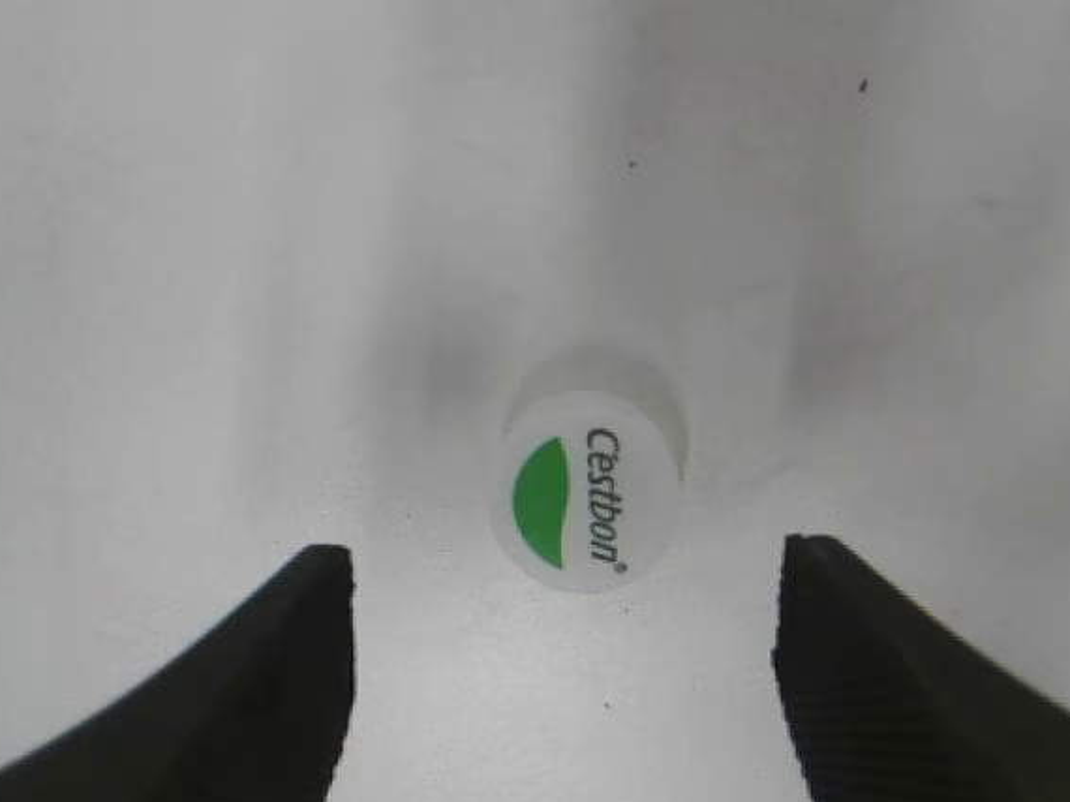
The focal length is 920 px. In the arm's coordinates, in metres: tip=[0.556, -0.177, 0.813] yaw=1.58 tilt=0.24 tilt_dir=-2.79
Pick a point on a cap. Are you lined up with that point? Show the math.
Cap: pixel (588, 489)
Going straight down, the gripper lands at: (577, 552)
Offset right in the picture: about 0.001 m
Offset up in the picture: about 0.010 m
Picture right, in the arm's axes = (cos(yaw), sin(yaw)) = (cos(1.58), sin(1.58)) = (-0.009, 1.000)
Picture up, in the arm's axes = (-sin(yaw), cos(yaw)) = (-1.000, -0.009)
Move = offset right * picture right + offset up * picture up = 0.001 * (-0.009, 1.000) + 0.010 * (-1.000, -0.009) = (-0.010, 0.001) m
Target = tip + move = (0.556, -0.177) + (-0.010, 0.001) = (0.546, -0.176) m
Distance to move = sqrt((-0.010)^2 + 0.001^2) = 0.010 m
Lined up (within 0.02 m)? 0.010 < 0.02, so yes
